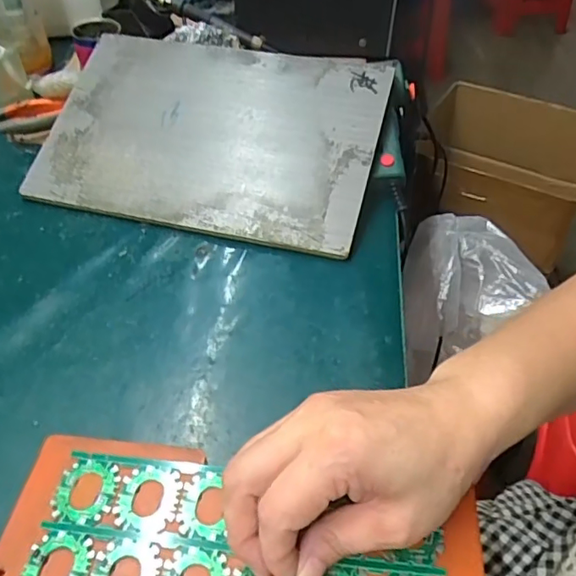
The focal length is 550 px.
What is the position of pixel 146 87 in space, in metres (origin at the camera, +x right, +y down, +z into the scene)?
(-0.138, -0.195, 0.531)

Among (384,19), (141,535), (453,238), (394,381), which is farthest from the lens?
(453,238)

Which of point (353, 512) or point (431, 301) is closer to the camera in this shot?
point (353, 512)

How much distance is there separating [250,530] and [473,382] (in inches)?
5.09

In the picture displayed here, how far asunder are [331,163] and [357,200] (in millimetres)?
42

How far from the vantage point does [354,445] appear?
22.7cm

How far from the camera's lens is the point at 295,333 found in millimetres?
388

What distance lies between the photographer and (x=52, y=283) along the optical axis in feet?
1.40

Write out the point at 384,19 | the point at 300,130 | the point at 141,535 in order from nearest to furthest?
the point at 141,535, the point at 300,130, the point at 384,19

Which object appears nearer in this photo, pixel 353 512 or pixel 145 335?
pixel 353 512

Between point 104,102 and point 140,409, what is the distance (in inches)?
12.85

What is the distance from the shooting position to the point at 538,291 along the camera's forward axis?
713mm

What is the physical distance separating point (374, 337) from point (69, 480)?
8.28 inches

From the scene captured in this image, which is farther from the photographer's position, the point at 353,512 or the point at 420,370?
the point at 420,370

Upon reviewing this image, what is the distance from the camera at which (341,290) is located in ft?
1.36

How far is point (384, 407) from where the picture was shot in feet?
0.81

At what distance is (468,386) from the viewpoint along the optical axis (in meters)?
0.27

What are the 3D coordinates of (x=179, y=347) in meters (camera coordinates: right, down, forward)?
(-0.076, 0.042, 0.381)

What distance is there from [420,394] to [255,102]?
13.26 inches

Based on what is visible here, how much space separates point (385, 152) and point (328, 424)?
314mm

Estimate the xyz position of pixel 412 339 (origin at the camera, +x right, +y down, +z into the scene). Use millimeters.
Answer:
(177, 73, 774)

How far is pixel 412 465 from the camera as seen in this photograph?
0.23 meters

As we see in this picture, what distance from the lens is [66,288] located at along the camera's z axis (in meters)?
0.42
